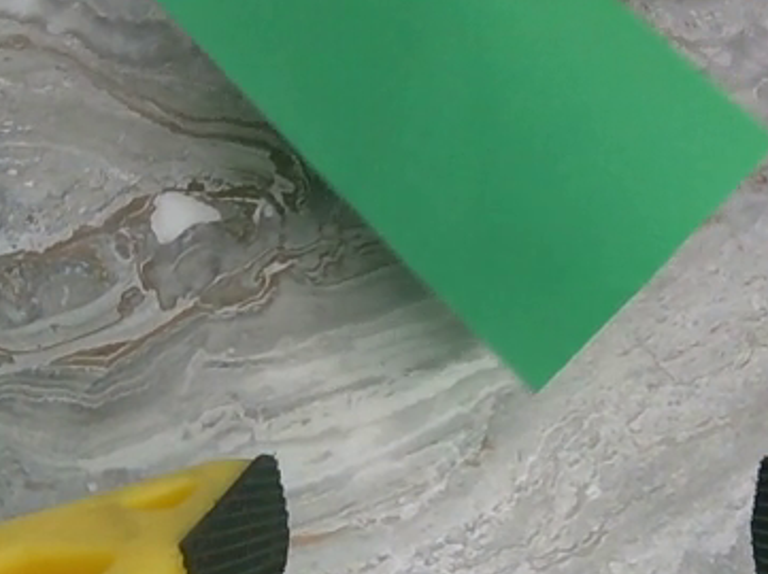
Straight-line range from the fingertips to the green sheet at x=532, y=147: 13 cm.
